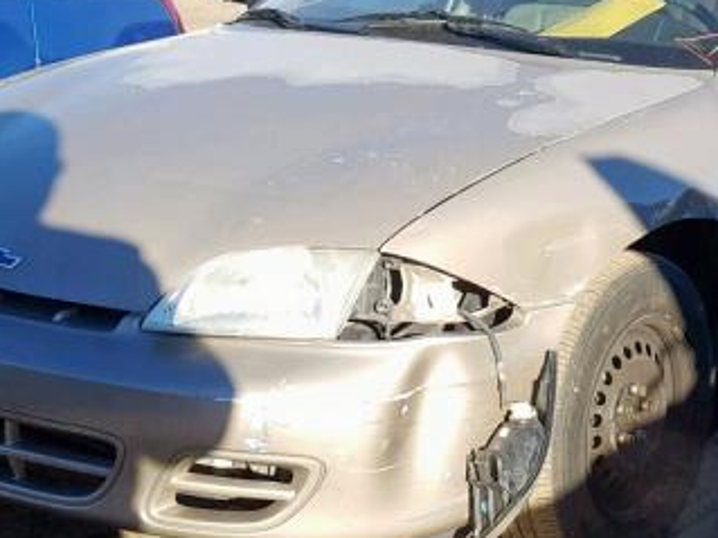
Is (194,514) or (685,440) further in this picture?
(685,440)

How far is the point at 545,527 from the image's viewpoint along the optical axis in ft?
9.14

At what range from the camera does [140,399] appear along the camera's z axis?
241 centimetres

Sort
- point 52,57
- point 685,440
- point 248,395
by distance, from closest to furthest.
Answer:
point 248,395 → point 685,440 → point 52,57

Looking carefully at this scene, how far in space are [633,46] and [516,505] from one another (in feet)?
4.57

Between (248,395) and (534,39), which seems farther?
(534,39)

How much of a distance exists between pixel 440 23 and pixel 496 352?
1454 mm

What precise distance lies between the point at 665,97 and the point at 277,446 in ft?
4.39

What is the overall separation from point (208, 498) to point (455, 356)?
0.52 metres

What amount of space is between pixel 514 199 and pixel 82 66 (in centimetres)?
152

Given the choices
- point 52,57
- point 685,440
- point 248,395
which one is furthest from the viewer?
point 52,57

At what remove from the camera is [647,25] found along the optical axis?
11.5 feet

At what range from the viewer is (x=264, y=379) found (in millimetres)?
2423

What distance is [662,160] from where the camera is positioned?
298cm

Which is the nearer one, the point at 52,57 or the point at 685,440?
the point at 685,440

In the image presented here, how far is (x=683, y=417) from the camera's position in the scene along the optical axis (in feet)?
10.4

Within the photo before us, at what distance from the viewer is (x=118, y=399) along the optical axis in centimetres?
243

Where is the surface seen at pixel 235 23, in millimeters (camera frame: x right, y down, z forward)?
(-378, -751, 4142)

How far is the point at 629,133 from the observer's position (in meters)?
2.96

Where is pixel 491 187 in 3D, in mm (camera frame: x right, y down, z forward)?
(259, -158, 2628)

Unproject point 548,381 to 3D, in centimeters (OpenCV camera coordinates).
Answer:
(36, 22, 261)

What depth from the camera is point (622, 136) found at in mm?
2940

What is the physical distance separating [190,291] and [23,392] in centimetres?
35
